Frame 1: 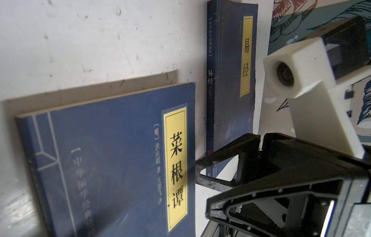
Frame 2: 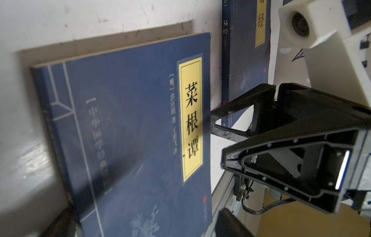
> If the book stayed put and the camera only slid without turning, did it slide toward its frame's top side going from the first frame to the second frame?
No
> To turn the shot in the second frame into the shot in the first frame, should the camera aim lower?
No
